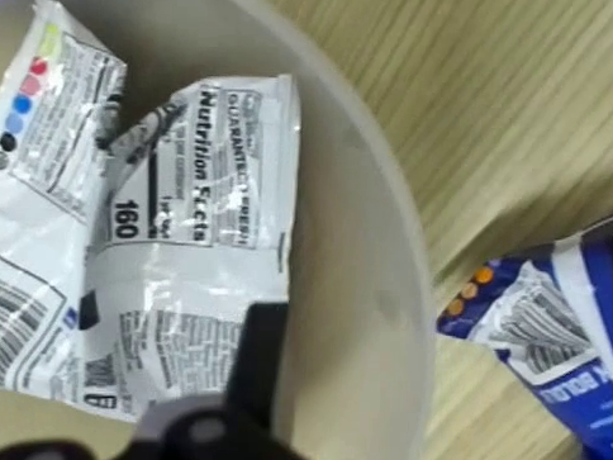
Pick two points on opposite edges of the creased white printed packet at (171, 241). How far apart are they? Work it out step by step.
Physical size ≈ 5.7 cm
Opposite edges: (95, 235), (289, 252)
Size in the image = sqrt((289 - 95)^2 + (252 - 235)^2) = 195 px
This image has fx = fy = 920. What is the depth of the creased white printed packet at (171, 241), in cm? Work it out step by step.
Depth = focal length * physical size / size in the image = 920 * 5.7 / 195 = 26.9 cm
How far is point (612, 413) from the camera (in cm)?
26.7
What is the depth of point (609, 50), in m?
0.271
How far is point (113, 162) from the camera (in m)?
0.265
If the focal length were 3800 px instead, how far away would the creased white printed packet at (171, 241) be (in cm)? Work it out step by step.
Depth = focal length * physical size / size in the image = 3800 * 5.7 / 195 = 111.1 cm
